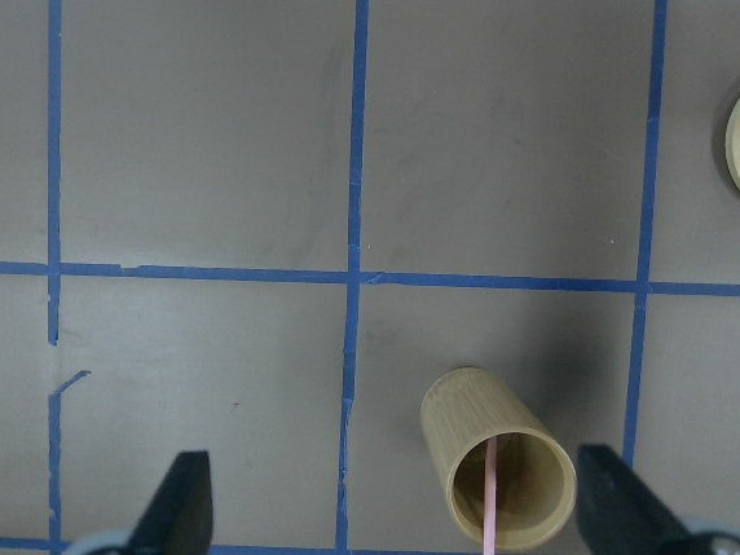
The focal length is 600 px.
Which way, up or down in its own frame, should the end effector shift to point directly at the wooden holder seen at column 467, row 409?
Down
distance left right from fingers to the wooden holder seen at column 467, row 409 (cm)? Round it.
Right: 7 cm
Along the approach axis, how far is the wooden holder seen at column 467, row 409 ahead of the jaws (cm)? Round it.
25 cm
